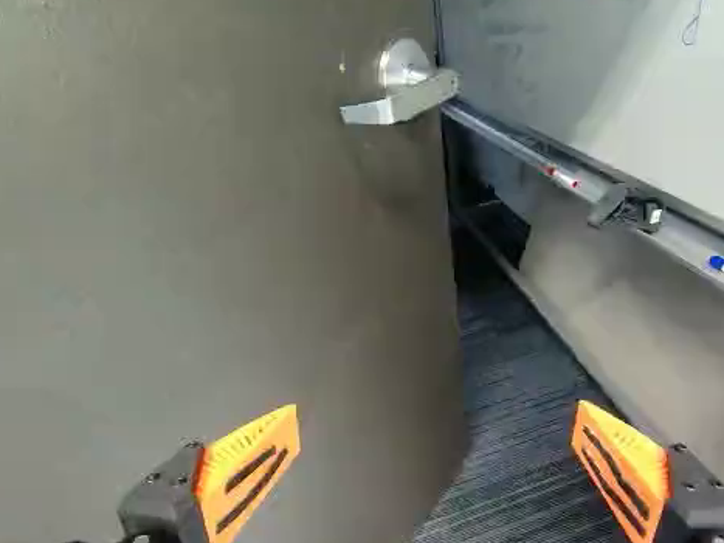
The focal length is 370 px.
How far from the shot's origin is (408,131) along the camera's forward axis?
1.711ft

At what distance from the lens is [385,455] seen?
0.672 m

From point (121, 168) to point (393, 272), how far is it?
34.6cm

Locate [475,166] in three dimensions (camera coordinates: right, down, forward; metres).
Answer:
(0.683, -0.621, 2.242)

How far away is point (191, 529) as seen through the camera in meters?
0.112

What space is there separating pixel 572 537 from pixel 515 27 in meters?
1.437

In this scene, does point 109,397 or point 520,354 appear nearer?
point 109,397

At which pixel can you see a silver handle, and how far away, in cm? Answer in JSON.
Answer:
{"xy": [406, 90], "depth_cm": 41.9}

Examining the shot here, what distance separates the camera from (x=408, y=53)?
0.455 metres

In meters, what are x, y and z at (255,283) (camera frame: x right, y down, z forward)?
(-0.106, 0.014, 0.402)

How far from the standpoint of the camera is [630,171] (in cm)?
76.7

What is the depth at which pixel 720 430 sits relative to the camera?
698mm

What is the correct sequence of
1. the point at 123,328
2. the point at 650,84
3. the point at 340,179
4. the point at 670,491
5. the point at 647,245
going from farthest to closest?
1. the point at 647,245
2. the point at 650,84
3. the point at 340,179
4. the point at 123,328
5. the point at 670,491

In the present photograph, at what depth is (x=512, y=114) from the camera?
49.74 inches

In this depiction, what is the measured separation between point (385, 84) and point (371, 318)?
0.975 ft

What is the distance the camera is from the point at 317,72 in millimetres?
405

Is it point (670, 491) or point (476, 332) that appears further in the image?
point (476, 332)

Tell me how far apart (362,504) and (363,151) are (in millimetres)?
606
